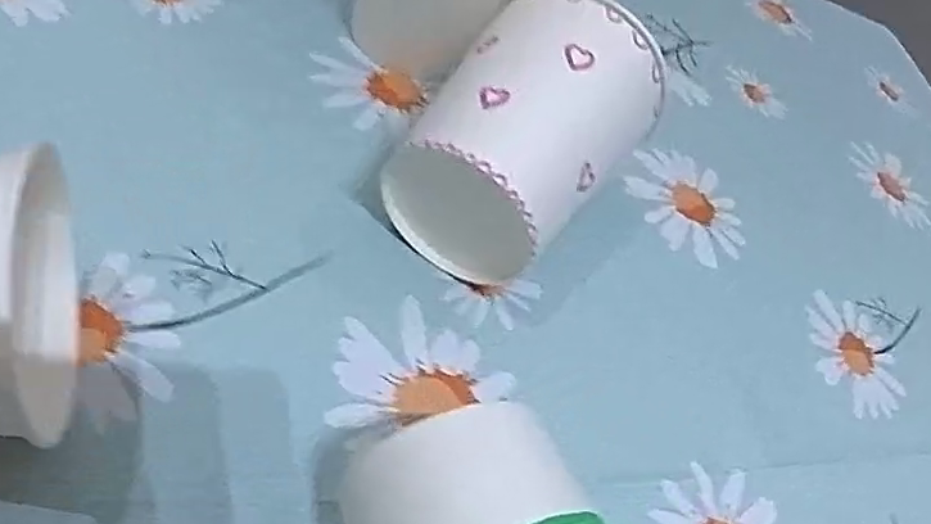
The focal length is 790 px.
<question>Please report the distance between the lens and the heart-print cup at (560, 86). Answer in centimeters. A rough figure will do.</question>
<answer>Around 23cm</answer>
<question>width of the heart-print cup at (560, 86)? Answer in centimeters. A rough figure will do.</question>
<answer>Around 6cm</answer>
